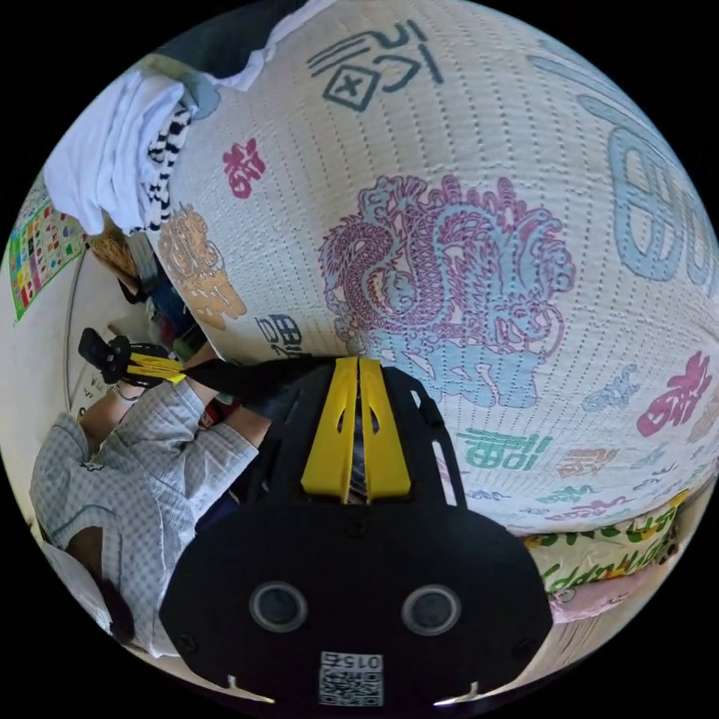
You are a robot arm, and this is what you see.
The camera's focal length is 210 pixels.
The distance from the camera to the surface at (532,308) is 9 cm.
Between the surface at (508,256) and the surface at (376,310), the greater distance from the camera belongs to the surface at (376,310).
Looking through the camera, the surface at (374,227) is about 10 cm away.
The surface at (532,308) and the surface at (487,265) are 3 cm apart.
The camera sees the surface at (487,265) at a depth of 9 cm.
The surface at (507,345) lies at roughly 11 cm from the camera.
